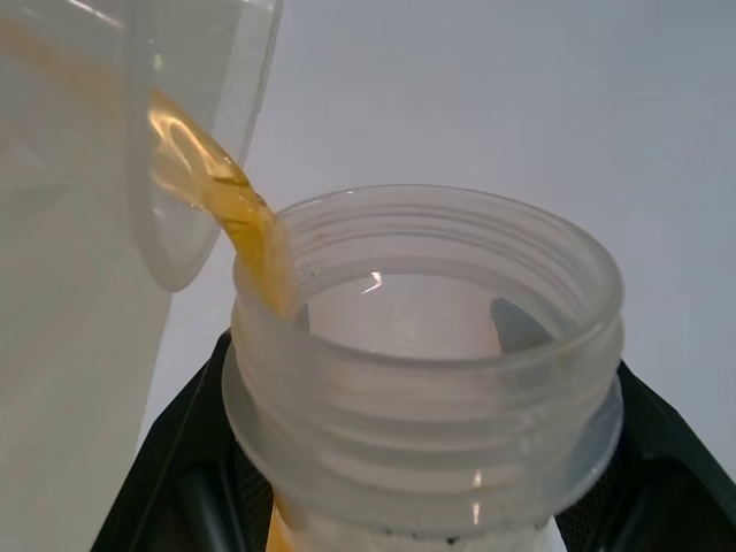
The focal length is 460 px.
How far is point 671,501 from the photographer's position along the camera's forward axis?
62 millimetres

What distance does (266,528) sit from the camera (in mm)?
72

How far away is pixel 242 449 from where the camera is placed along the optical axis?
0.07m

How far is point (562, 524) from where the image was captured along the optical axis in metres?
0.07
